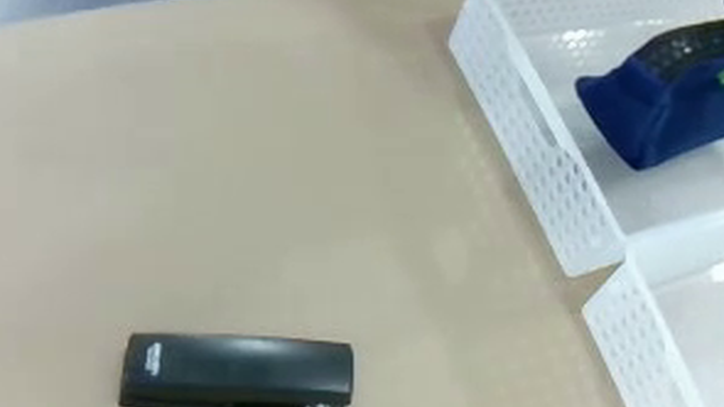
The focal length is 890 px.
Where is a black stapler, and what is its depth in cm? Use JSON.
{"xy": [246, 381], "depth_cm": 42.7}
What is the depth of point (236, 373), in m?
0.427
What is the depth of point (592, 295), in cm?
53.3
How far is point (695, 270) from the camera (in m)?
0.588
